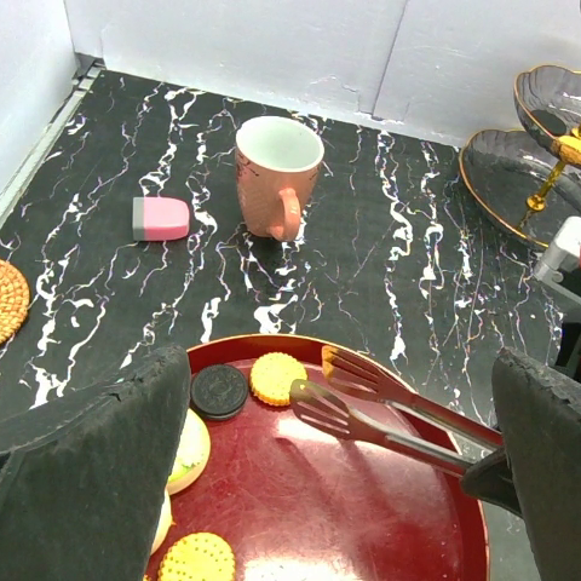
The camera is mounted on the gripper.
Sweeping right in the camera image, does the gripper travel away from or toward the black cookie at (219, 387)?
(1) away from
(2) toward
1
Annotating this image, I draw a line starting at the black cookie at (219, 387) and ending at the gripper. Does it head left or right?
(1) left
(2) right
2
